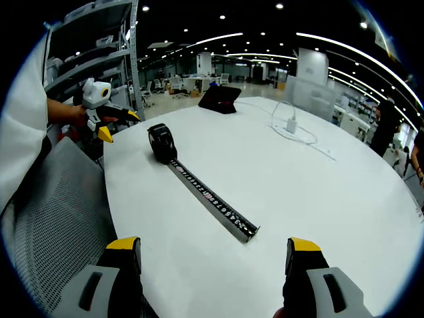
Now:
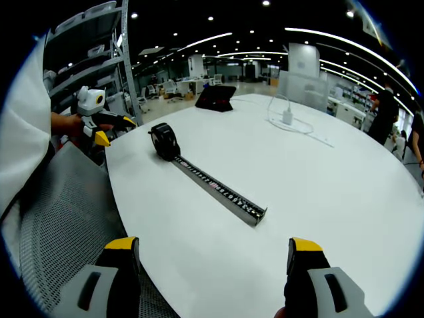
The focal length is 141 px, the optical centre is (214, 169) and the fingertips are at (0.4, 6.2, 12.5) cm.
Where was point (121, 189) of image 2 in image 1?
[115, 188]
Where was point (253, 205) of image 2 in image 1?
[246, 221]
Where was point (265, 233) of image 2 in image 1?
[255, 250]
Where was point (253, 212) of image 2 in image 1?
[245, 229]
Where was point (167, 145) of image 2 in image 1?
[164, 148]
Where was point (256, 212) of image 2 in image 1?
[248, 229]
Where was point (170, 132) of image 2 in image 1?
[167, 134]
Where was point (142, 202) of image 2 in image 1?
[135, 205]
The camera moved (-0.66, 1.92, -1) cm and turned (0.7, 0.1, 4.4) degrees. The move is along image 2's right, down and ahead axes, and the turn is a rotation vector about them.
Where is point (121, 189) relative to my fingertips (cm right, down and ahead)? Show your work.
Same point in image 1: (115, 188)
Lens distortion: too large to triangulate
Depth ≈ 25.6 cm
Right of the camera ≈ -20.1 cm
Down from the camera ≈ 4.2 cm
Offset = (right, down, depth) - fingertips = (-20.1, 4.2, 25.6) - (0.4, 6.2, 12.5) = (-20.5, -2.0, 13.1) cm
Between the fingers? no
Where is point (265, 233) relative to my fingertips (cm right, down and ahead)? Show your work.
Same point in image 1: (255, 250)
Lens distortion: too large to triangulate
Depth ≈ 17.2 cm
Right of the camera ≈ 7.0 cm
Down from the camera ≈ 8.8 cm
Offset = (right, down, depth) - fingertips = (7.0, 8.8, 17.2) - (0.4, 6.2, 12.5) = (6.6, 2.6, 4.7) cm
Between the fingers? no
